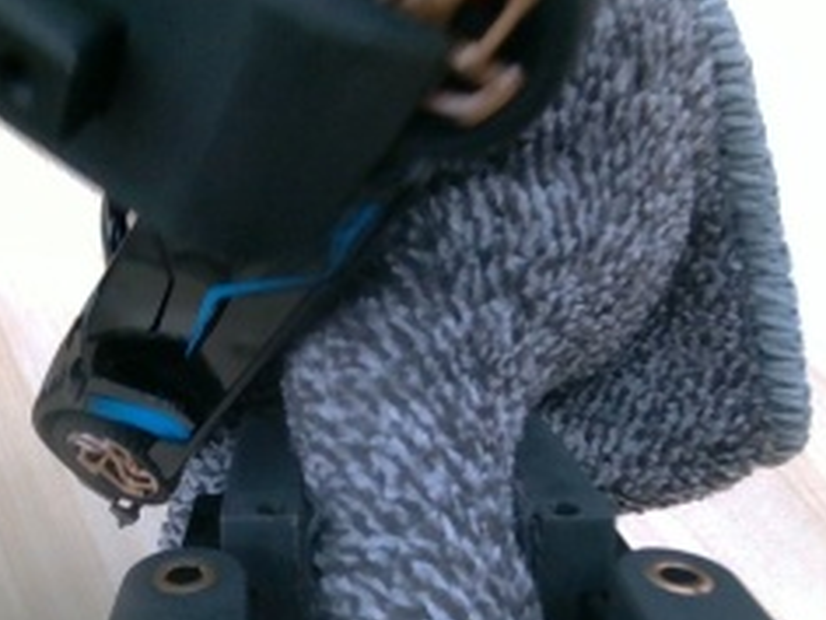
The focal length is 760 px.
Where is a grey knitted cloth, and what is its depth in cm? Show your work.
Location: (579, 295)
Edges: (284, 390), (803, 434)
Size in the image = sqrt((803 - 284)^2 + (434 - 390)^2) = 521 px
Actual size: about 6.2 cm
Distance from the camera = focal length * actual size / size in the image = 760 * 6.2 / 521 = 9.0 cm
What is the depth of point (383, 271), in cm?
8.0
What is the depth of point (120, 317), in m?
0.106
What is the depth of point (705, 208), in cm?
8.6
